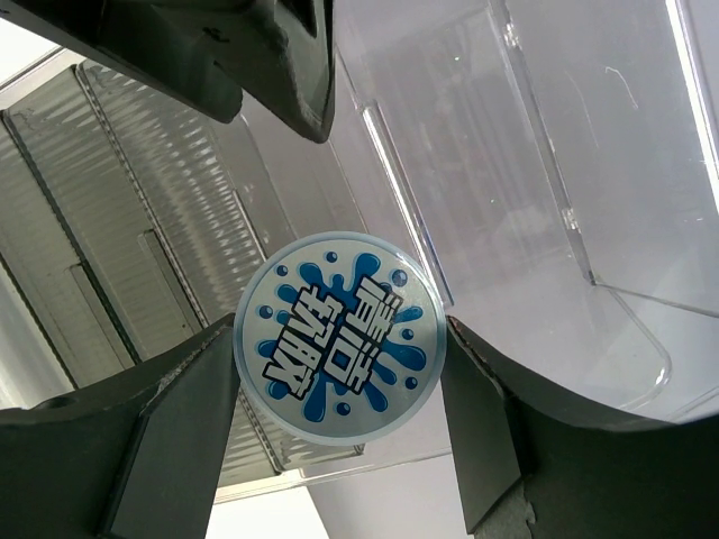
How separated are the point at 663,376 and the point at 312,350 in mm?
393

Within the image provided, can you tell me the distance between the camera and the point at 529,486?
2.80 inches

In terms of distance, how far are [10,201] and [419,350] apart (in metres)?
0.25

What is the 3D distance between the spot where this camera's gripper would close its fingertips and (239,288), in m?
0.10

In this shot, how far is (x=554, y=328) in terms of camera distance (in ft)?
1.31

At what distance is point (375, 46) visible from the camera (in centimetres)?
37.3

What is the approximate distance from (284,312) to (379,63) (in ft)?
1.04

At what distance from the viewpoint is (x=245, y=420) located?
25.0 cm

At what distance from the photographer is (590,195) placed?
367mm

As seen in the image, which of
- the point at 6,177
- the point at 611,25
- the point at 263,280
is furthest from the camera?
the point at 611,25

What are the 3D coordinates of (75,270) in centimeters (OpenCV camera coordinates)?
(-15.8, -0.3, 24.3)

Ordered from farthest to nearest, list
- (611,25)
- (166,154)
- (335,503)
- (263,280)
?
(335,503)
(611,25)
(166,154)
(263,280)

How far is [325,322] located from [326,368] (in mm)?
13

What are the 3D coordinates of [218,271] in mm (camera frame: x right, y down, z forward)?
(-73, -3, 228)

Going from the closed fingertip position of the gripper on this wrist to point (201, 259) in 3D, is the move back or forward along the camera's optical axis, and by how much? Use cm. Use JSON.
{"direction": "forward", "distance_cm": 7.9}

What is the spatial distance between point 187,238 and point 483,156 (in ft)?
0.86

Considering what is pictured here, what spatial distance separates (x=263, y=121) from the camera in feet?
1.22

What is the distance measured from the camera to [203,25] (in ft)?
0.28

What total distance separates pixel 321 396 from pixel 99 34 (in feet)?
0.36

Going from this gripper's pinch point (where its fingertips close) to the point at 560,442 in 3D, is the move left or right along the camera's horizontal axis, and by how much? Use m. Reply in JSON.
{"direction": "right", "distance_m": 0.034}

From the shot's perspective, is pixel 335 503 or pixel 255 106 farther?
pixel 335 503

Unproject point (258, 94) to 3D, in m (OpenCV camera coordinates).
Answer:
(-0.028, -0.050, 0.121)

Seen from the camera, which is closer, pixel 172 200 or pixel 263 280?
pixel 263 280

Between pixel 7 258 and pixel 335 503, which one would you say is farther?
pixel 335 503

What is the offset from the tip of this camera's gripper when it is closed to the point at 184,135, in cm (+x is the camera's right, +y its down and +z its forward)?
(-8.0, -8.6, 6.5)

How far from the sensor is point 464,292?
0.41 metres

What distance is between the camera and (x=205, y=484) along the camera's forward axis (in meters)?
0.11
